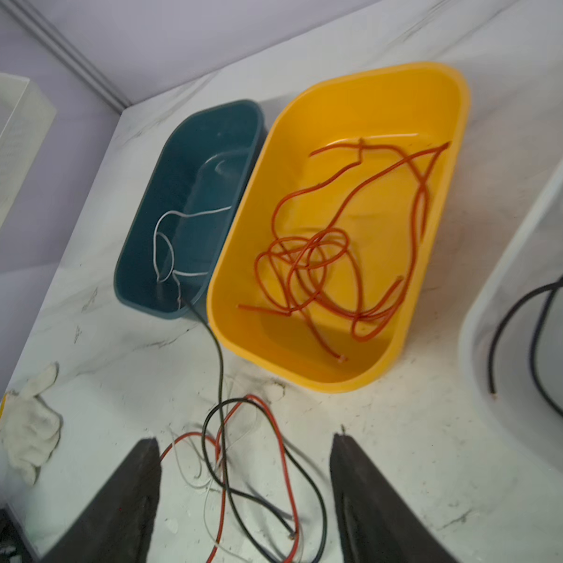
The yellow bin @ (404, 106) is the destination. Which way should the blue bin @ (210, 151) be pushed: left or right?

Right

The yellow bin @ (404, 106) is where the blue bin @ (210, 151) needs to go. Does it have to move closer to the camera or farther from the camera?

Closer

